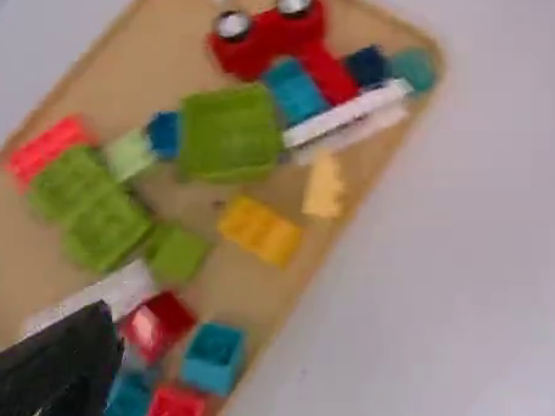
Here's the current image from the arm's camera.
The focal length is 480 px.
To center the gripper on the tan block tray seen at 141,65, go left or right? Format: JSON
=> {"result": "left"}
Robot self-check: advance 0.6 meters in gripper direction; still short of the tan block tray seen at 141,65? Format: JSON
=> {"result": false}
